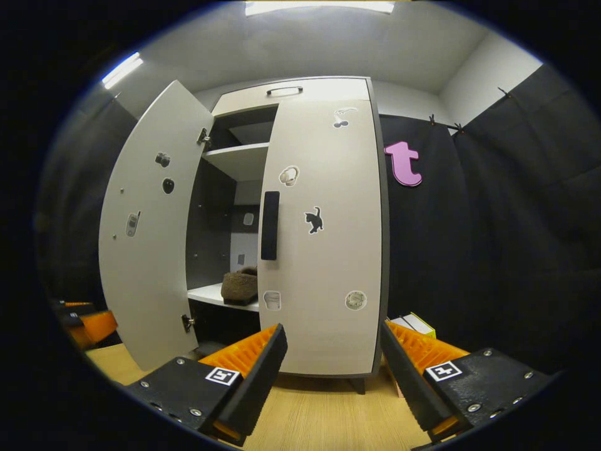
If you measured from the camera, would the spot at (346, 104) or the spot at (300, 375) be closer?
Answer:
The spot at (300, 375).
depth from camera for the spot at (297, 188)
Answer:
423 mm.
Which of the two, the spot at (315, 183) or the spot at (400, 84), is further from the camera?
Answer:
The spot at (400, 84).
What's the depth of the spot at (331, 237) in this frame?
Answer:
393 mm.
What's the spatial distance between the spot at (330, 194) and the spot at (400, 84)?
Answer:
1952 mm.
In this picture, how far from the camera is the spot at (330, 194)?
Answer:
406 mm.
